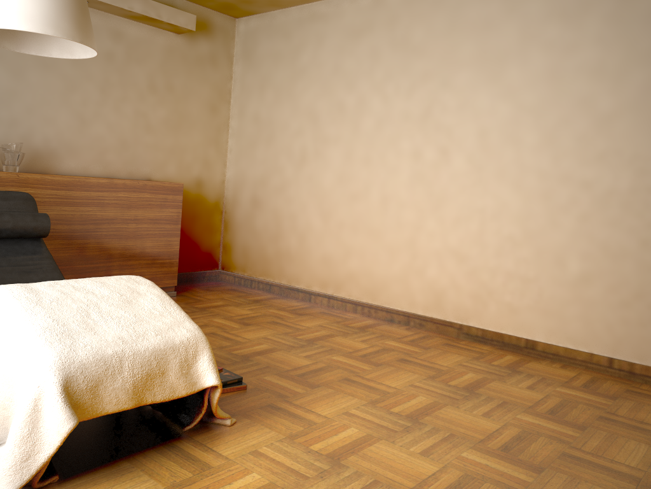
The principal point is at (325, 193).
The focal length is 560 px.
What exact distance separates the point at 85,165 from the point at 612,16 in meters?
3.71

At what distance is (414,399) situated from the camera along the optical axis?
8.39 ft

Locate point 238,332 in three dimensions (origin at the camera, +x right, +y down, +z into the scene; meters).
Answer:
(-0.54, 0.86, 3.49)

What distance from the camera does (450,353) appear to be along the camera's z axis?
3363mm

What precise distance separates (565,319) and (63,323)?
2.73m

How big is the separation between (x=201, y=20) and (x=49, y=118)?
5.41 feet

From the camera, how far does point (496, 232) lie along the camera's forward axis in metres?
3.60

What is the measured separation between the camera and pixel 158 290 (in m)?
2.23

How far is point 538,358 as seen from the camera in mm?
3384

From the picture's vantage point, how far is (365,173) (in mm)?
4279

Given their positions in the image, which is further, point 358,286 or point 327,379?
point 358,286

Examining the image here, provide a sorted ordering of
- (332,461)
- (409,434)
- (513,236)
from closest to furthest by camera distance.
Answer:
(332,461) → (409,434) → (513,236)

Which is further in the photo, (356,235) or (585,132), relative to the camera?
(356,235)

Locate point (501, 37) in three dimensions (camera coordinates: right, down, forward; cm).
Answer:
(114, -101, 362)

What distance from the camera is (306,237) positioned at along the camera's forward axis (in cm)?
464

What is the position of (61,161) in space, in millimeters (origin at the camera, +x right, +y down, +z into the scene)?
(-1941, -239, 4135)

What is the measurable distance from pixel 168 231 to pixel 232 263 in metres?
1.00

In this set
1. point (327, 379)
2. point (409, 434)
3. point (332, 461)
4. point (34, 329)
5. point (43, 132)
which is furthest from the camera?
point (43, 132)

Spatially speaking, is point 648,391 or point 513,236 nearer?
point 648,391

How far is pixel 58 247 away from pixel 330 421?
7.78ft

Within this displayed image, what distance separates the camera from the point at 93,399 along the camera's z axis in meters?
1.70

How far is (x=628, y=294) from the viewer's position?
122 inches

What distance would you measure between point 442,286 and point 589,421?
1477mm
